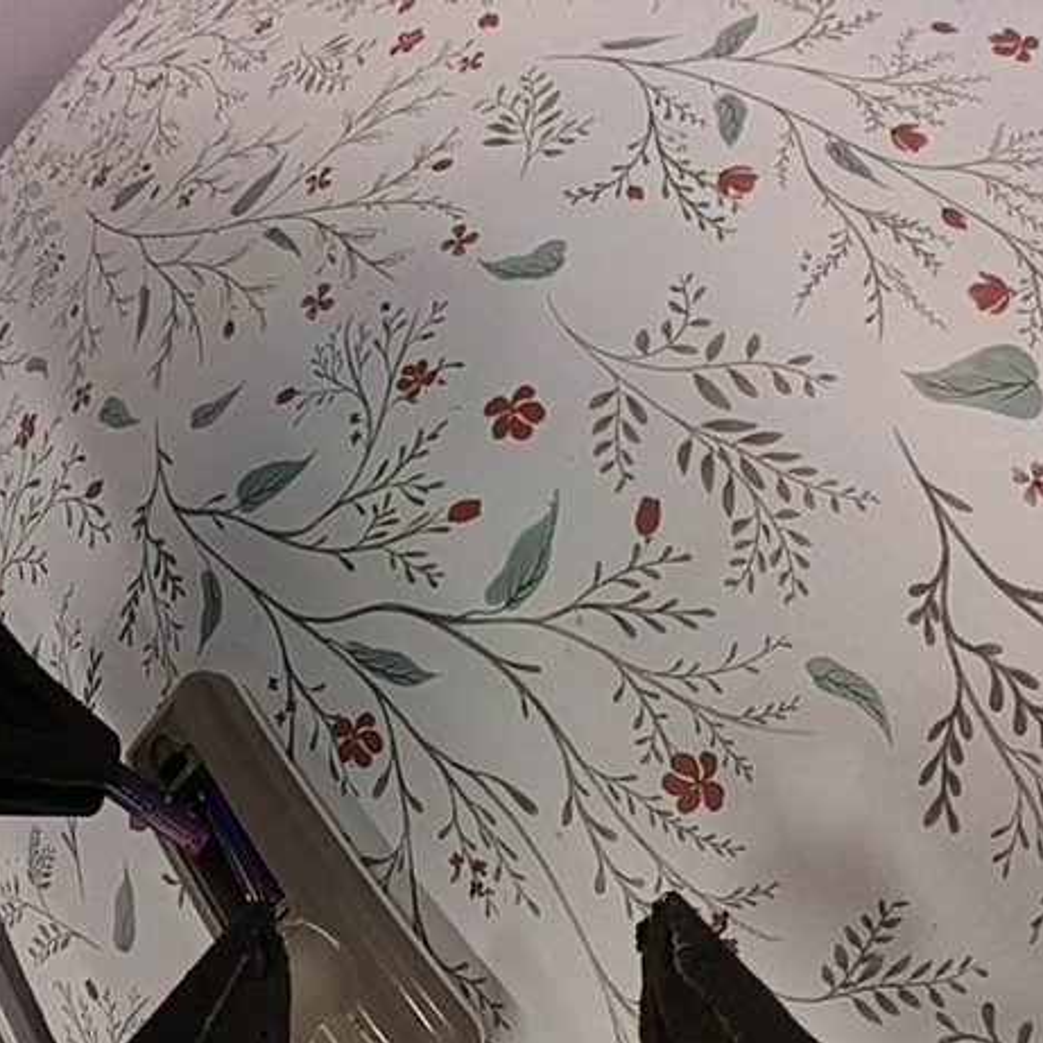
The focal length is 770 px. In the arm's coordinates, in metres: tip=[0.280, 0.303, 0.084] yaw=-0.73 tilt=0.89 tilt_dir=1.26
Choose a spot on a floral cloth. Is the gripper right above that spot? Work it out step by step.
Floral cloth: pixel (625, 408)
Going straight down, the gripper lands at: (619, 875)
Error right in the image ≈ 0.011 m
Error up in the image ≈ 0.112 m
Image right, in the arm's axes = (cos(yaw), sin(yaw)) = (cos(-0.73), sin(-0.73)) = (0.745, -0.667)
Image up, in the arm's axes = (-sin(yaw), cos(yaw)) = (0.667, 0.745)
Move = error right · image right + error up · image up = 0.011 · (0.745, -0.667) + 0.112 · (0.667, 0.745) = (0.083, 0.076) m
New position = tip + move = (0.280, 0.303) + (0.083, 0.076) = (0.363, 0.379) m
Length of the move = √(0.083² + 0.076²) = 0.113 m
Lined up (within 0.02 m)? 0.113 ≥ 0.02, so no
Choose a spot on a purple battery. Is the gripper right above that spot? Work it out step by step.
Purple battery: pixel (139, 797)
Going straight down, the gripper lands at: (619, 875)
Error right in the image ≈ -0.114 m
Error up in the image ≈ 0.018 m
Image right, in the arm's axes = (cos(yaw), sin(yaw)) = (cos(-0.73), sin(-0.73)) = (0.745, -0.667)
Image up, in the arm's axes = (-sin(yaw), cos(yaw)) = (0.667, 0.745)
Move = error right · image right + error up · image up = -0.114 · (0.745, -0.667) + 0.018 · (0.667, 0.745) = (-0.073, 0.089) m
New position = tip + move = (0.280, 0.303) + (-0.073, 0.089) = (0.207, 0.392) m
Length of the move = √((-0.073)² + 0.089²) = 0.115 m
Lined up (within 0.02 m)? 0.115 ≥ 0.02, so no
